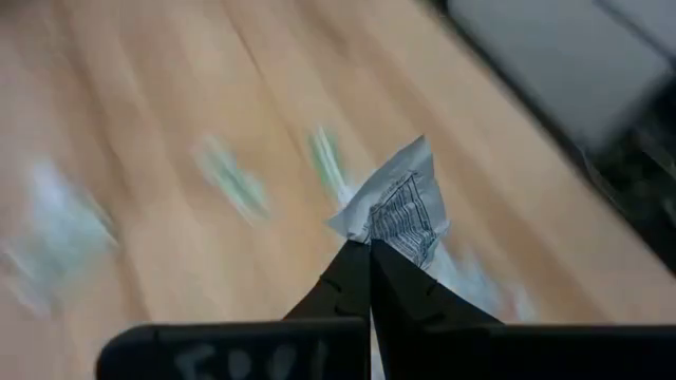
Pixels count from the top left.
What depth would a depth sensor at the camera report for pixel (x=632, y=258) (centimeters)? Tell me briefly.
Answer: In this image, the depth of pixel (x=632, y=258) is roughly 23.9 cm.
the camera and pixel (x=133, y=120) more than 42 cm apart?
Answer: no
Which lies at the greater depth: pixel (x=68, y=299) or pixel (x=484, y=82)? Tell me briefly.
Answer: Of pixel (x=68, y=299) and pixel (x=484, y=82), the more remote from the camera is pixel (x=484, y=82).
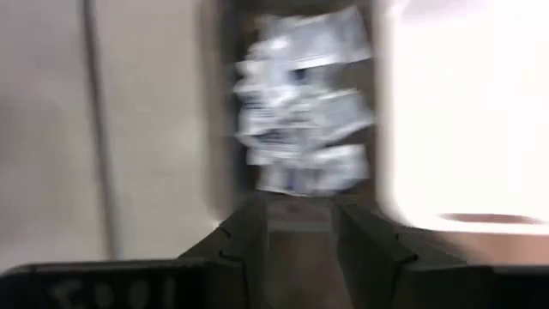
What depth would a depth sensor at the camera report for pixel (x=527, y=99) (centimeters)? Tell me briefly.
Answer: In this image, the depth of pixel (x=527, y=99) is roughly 23.1 cm.
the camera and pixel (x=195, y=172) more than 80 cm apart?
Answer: no
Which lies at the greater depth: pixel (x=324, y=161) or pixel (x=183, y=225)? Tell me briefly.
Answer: Of pixel (x=324, y=161) and pixel (x=183, y=225), the more remote from the camera is pixel (x=183, y=225).
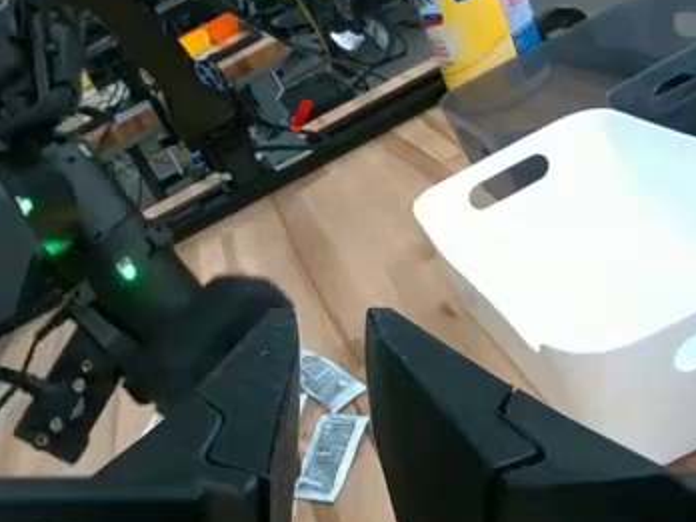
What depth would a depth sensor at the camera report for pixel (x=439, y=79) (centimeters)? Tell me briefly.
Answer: In this image, the depth of pixel (x=439, y=79) is roughly 82.6 cm.
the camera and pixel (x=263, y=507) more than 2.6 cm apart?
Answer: yes
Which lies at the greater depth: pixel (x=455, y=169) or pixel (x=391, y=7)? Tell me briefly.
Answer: Of pixel (x=455, y=169) and pixel (x=391, y=7), the more remote from the camera is pixel (x=391, y=7).
